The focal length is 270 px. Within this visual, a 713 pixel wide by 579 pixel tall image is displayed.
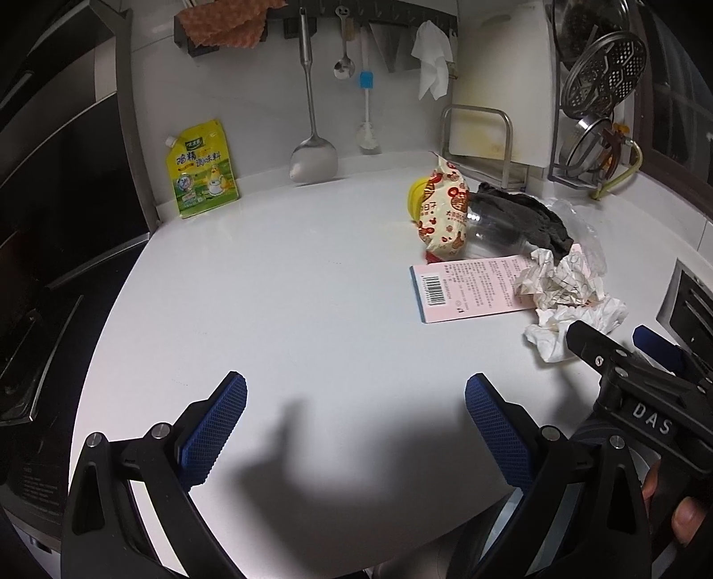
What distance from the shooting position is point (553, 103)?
28.8 centimetres

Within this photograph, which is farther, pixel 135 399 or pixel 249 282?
pixel 249 282

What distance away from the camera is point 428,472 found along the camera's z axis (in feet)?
0.379

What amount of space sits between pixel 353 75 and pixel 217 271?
47.1cm

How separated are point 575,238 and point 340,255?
0.818ft

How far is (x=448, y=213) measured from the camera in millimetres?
226

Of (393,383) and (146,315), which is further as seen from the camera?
(146,315)

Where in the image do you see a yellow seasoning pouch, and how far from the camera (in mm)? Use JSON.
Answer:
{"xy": [200, 169], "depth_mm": 416}

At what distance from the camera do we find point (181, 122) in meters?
0.360

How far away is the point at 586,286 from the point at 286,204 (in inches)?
16.79

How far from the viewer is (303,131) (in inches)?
18.39

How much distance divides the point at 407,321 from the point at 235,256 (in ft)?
0.701

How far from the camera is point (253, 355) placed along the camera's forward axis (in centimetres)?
18.2

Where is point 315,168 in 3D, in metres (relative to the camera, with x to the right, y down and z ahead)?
(-0.078, -0.245, 0.470)

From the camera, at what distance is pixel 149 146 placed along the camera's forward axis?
1.164 ft

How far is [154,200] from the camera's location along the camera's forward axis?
1.378ft

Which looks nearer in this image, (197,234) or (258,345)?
(258,345)

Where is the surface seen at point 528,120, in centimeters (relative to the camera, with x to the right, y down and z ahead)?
(31.0, -32.1, 34.1)
